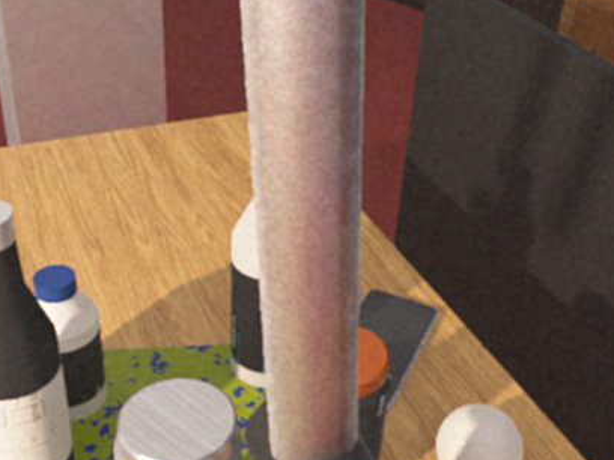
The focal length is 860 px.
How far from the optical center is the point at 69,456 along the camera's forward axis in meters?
0.588

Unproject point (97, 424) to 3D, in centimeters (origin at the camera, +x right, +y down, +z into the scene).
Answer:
(-16.1, 14.9, 66.2)

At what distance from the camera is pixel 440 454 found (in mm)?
615

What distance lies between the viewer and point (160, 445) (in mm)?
475

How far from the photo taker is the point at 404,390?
710 millimetres

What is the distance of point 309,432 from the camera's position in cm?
37.5

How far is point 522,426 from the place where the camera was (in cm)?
68.4

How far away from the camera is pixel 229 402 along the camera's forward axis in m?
0.505

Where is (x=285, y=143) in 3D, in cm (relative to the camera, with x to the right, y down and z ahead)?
(-0.7, -2.9, 29.1)

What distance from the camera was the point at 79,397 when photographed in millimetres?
653

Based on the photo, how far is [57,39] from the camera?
164.4 cm
